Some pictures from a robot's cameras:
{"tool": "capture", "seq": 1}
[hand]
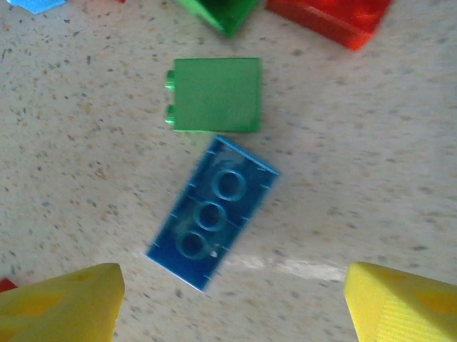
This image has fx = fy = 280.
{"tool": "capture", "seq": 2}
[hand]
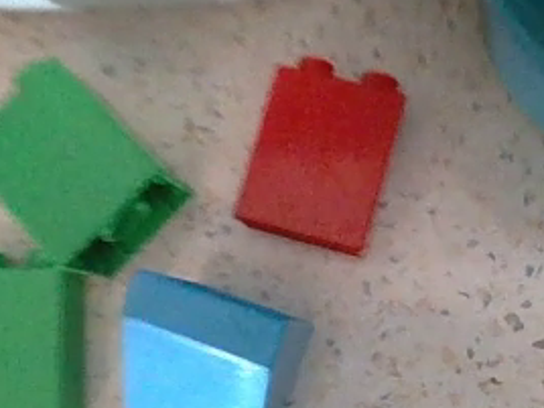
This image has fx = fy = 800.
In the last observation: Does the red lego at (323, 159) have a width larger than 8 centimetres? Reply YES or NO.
NO
